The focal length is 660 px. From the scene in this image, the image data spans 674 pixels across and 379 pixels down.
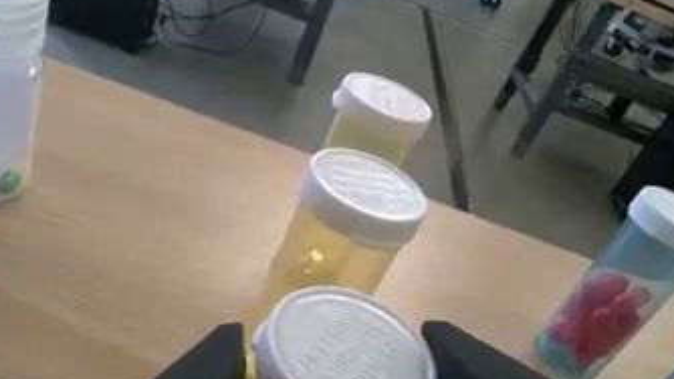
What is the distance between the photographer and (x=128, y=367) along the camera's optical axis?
15.2cm

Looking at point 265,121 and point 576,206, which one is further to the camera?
point 576,206

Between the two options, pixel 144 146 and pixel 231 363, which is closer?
pixel 231 363

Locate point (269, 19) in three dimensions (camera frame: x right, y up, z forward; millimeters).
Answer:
(-364, 894, 3501)

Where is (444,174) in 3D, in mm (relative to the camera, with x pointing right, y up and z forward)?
(424, 57, 2674)

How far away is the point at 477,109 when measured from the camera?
343.8cm

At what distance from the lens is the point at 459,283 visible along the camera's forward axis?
0.24m

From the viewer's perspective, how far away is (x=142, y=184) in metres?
0.22

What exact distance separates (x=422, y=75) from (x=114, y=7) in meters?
1.70

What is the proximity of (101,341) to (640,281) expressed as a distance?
0.16 m

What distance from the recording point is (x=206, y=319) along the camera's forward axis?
178 mm

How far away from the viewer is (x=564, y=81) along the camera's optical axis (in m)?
3.06

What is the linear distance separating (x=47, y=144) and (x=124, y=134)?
0.100 ft

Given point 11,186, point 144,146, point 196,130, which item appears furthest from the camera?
point 196,130

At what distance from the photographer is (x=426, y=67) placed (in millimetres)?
3734

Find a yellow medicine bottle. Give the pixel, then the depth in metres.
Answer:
(344, 367), 0.090 metres

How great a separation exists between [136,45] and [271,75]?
598 mm

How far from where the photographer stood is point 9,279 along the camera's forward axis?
162 mm
